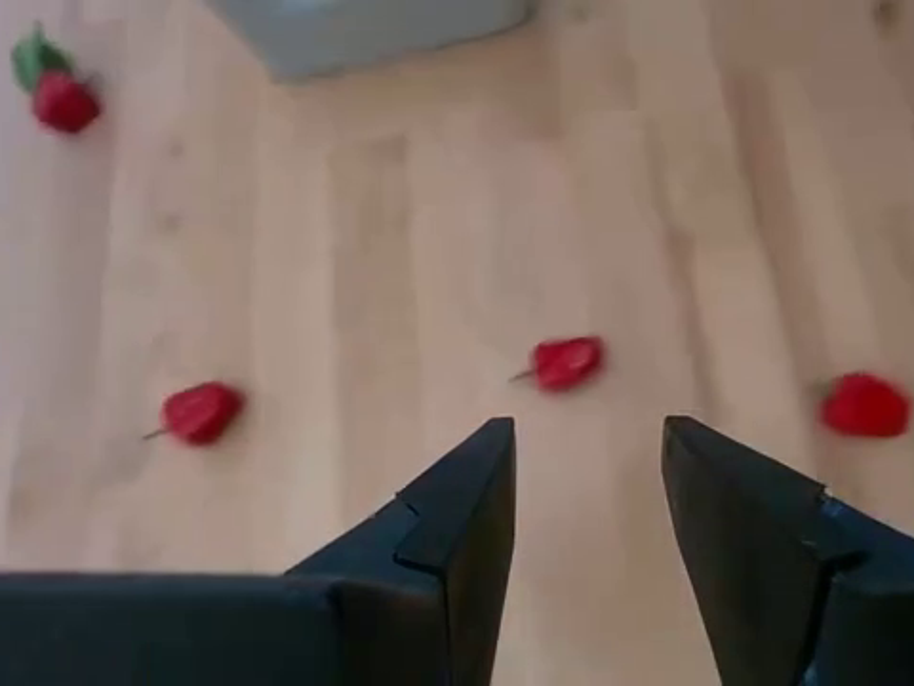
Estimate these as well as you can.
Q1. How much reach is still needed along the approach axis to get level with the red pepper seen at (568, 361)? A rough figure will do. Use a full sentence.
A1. Depth-wise, along the approach, the red pepper seen at (568, 361) lies in front of the fingers by 18 centimeters.

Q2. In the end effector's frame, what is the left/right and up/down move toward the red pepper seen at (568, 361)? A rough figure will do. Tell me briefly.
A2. You'd move 1 centimeter right and 5 centimeters down.

